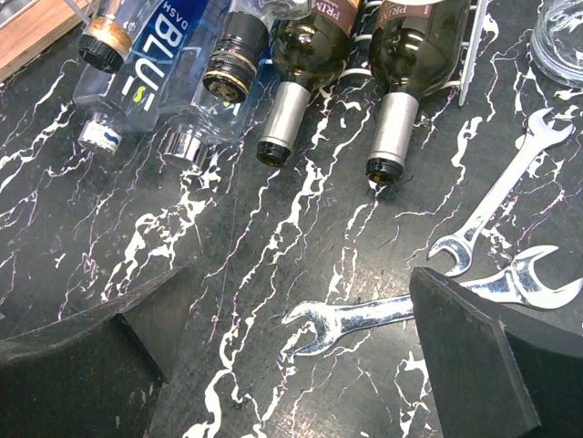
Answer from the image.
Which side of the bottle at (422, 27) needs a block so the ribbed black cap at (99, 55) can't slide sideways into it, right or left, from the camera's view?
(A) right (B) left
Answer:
B
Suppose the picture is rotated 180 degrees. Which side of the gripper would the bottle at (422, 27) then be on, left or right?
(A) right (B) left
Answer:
B
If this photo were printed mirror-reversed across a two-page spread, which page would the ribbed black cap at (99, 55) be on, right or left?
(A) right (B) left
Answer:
A
